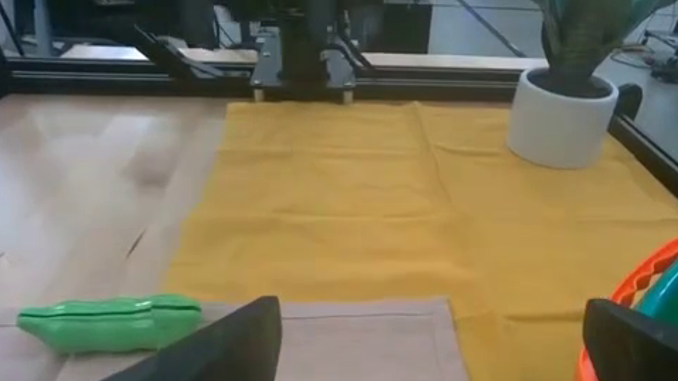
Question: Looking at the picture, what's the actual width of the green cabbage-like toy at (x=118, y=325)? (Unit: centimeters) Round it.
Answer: Probably around 3 cm.

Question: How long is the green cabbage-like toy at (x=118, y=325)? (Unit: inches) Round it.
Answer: Approximately 4 in.

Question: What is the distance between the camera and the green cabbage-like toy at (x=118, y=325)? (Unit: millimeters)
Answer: Around 252 mm.

